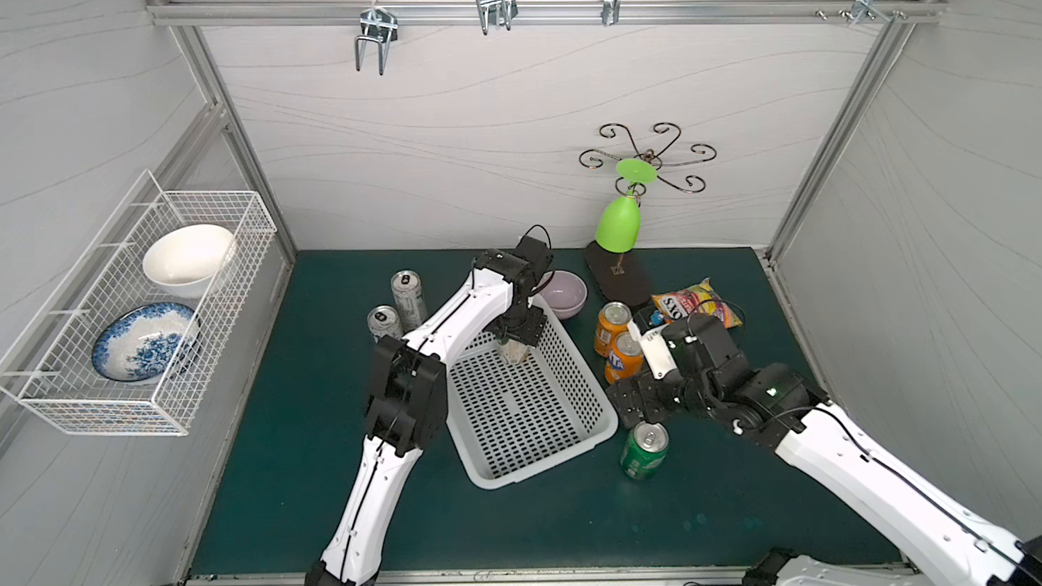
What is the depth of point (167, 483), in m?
0.817
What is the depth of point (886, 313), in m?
0.747
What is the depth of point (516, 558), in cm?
80.6
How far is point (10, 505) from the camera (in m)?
0.564
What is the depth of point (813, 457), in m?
0.486
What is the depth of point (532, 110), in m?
0.989
